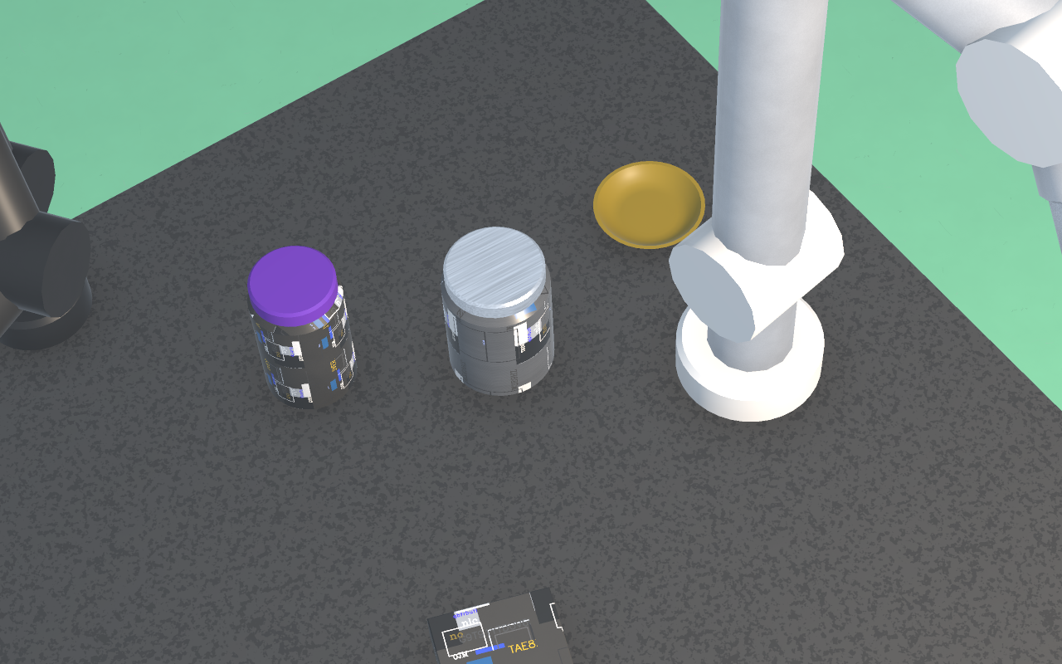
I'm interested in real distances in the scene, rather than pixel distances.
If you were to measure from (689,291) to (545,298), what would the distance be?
0.101 metres

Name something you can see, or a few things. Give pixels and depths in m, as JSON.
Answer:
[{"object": "jar", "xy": [301, 327], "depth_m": 1.489}]

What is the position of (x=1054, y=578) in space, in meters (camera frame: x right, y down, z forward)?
(0.355, 0.167, 1.471)

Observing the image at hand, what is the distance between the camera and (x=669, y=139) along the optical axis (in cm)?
170.5

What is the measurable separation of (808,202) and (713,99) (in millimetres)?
294

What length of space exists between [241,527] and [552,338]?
25.8cm

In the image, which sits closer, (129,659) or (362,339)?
(129,659)

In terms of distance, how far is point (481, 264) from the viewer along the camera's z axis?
150.2 cm

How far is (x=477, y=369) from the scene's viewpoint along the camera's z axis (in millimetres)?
1544

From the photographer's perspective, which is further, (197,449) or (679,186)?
(679,186)

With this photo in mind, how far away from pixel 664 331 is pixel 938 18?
486mm

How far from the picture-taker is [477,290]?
1.490 m

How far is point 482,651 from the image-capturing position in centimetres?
142.6

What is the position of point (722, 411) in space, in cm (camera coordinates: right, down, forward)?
(13.6, 5.6, 154.5)

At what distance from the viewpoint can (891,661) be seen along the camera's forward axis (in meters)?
1.441

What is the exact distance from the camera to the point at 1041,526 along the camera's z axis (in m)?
1.494

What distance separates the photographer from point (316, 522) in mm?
1519
